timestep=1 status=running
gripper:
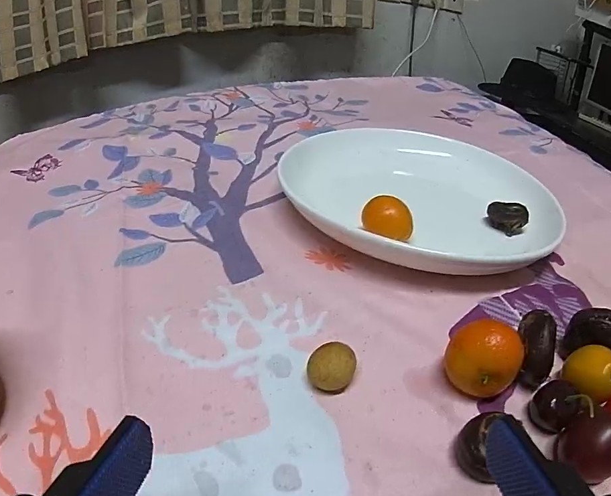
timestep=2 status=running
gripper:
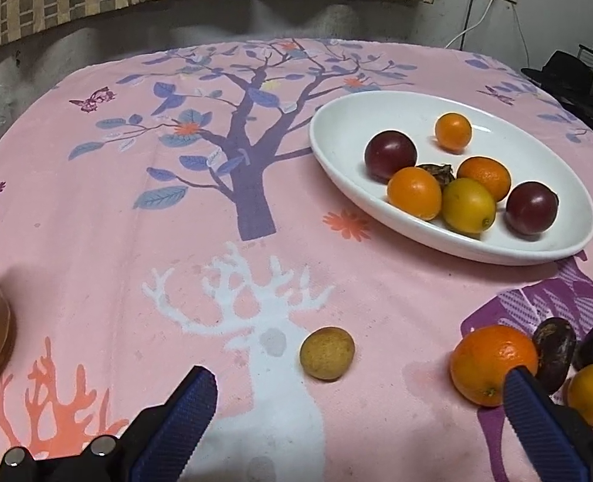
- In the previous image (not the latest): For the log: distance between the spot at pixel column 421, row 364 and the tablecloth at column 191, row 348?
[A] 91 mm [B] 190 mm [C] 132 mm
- C
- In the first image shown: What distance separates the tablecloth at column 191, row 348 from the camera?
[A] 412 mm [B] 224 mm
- B
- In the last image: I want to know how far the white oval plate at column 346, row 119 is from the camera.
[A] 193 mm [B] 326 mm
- B
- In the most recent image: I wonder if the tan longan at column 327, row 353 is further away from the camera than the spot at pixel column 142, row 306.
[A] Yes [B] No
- B
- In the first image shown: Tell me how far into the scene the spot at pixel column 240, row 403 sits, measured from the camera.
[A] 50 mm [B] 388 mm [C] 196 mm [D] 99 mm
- C
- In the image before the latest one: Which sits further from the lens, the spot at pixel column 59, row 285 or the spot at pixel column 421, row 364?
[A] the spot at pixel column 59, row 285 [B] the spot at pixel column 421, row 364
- A
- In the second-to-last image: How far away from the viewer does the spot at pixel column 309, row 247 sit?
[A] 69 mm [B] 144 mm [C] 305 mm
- C
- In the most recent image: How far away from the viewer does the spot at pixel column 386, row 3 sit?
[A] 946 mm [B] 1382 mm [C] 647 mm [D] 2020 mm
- A
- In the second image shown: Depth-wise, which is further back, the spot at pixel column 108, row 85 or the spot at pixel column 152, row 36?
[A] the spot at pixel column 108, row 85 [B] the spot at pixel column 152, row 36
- B
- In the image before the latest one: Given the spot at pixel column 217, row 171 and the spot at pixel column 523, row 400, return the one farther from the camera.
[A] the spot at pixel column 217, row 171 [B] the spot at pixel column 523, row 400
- A
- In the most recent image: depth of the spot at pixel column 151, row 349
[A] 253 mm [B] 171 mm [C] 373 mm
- B
